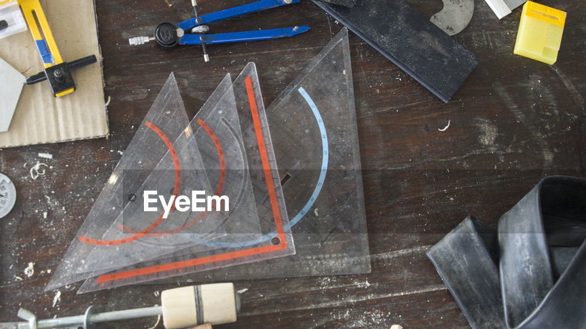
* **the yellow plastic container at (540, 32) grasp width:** 0.039 m.
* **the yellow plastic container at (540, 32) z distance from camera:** 0.693 m.
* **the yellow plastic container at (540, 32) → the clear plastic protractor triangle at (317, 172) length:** 0.251 m.
